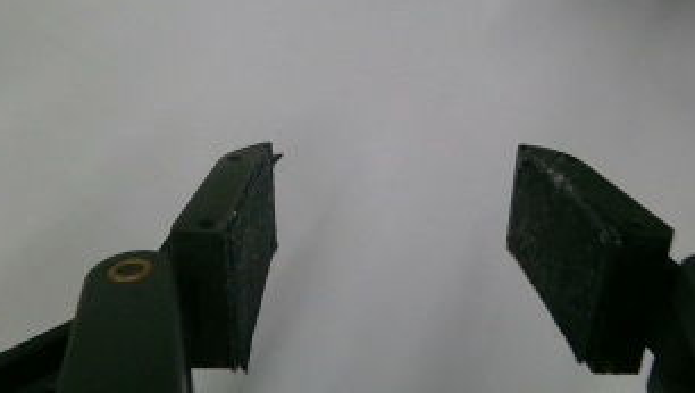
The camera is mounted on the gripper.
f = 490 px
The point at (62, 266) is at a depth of 14.5 centimetres.
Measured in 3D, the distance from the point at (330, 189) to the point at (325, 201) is 0.5 centimetres.
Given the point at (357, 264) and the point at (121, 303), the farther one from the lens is the point at (357, 264).
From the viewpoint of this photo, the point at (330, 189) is 17.2 centimetres away.
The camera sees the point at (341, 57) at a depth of 19.0 centimetres.
